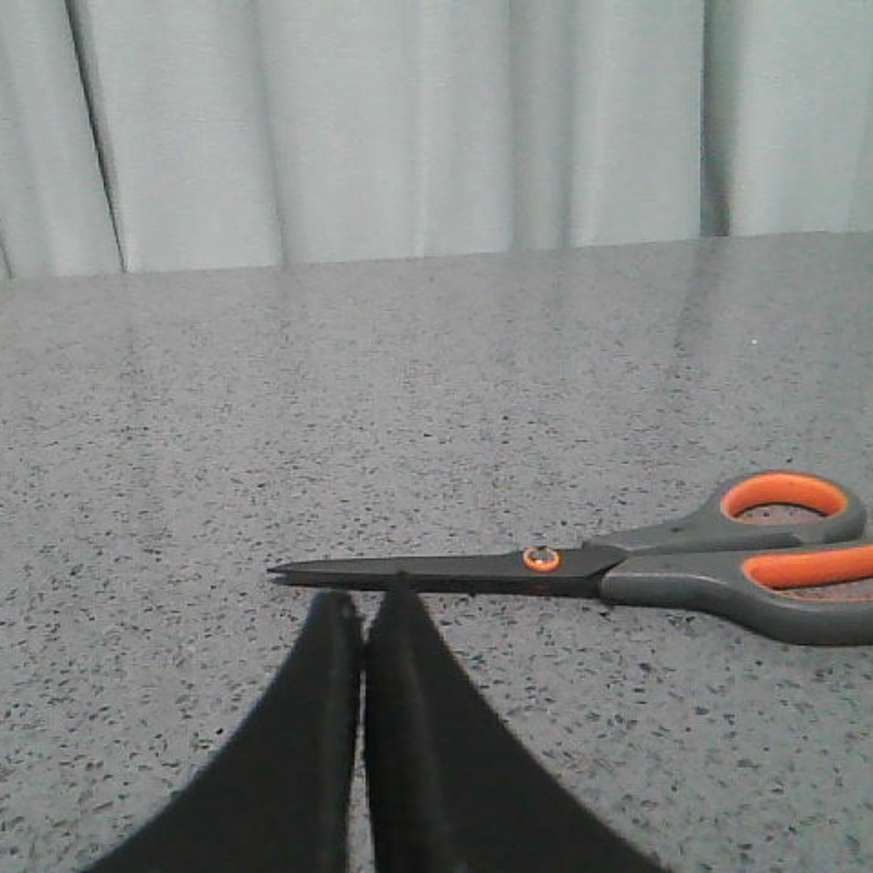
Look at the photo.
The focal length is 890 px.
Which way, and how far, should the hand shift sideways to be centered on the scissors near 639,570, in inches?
3 inches to the right

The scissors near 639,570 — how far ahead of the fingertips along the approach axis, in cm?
about 13 centimeters

